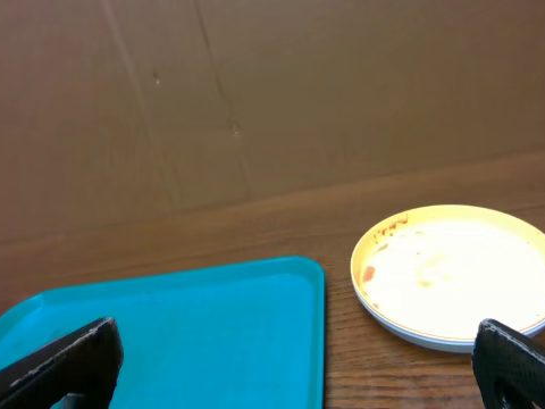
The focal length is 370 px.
The approach depth from the fingertips to the top plate near x=455, y=266 is about 228 mm.
Compared with the fingertips, the top plate near x=455, y=266 sits off to the side by 154 mm to the right.
